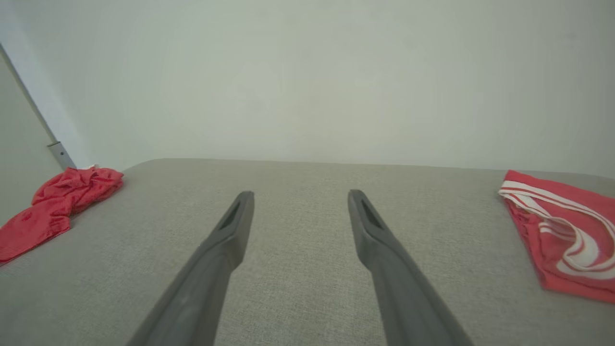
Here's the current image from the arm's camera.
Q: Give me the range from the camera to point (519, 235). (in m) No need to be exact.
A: It's 0.26 metres away.
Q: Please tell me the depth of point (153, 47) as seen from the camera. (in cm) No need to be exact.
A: Depth: 63 centimetres.
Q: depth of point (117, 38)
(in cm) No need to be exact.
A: It's about 64 centimetres away.
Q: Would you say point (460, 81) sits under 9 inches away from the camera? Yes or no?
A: No.
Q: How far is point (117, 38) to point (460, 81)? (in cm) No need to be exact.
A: Somewhere around 89 centimetres.
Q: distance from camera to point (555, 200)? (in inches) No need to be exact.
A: 10 inches or so.
